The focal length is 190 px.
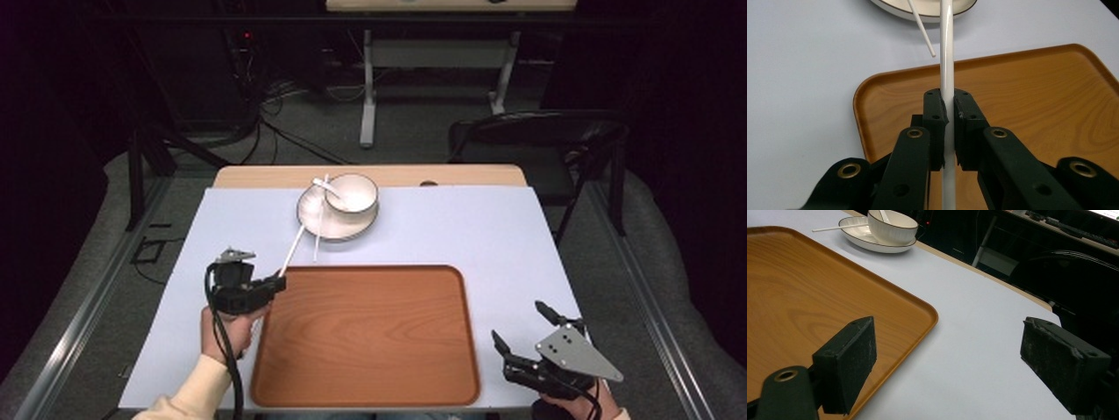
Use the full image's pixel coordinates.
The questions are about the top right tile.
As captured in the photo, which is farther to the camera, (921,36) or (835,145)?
(921,36)

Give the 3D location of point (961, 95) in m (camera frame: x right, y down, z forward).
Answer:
(0.015, -0.005, 0.101)

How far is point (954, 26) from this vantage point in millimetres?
270

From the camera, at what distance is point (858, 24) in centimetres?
22.6

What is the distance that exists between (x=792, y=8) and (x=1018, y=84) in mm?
284

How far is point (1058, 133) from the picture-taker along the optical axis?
9.12 inches

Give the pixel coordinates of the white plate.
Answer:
[922,13]

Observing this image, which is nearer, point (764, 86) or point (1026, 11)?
point (764, 86)

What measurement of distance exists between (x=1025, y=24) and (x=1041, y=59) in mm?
75

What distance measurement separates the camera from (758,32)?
0.187 meters

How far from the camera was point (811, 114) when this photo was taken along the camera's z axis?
167mm

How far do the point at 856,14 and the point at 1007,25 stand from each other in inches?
8.98

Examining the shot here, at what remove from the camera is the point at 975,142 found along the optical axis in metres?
0.082

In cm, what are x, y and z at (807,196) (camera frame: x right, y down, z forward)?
(-9.5, 7.0, 14.3)

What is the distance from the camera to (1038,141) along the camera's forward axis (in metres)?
0.218

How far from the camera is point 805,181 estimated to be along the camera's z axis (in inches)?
5.78

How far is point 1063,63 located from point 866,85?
297mm

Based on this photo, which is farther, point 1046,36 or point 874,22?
point 1046,36
